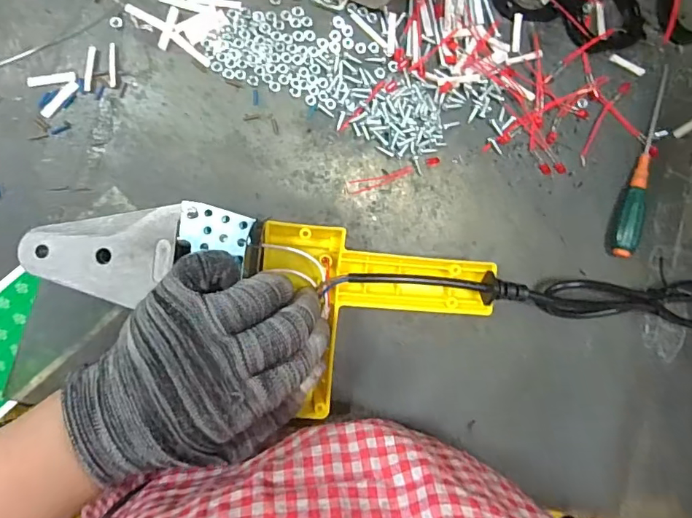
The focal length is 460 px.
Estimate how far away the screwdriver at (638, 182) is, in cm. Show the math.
Edges: (663, 66), (625, 258)
True span across the view ≈ 14.2 cm
Span in pixels = √((663 - 625)² + (258 - 66)²) = 196 px
Distance = focal length · true span / span in pixels = 460 · 14.2 / 196 = 33.3 cm
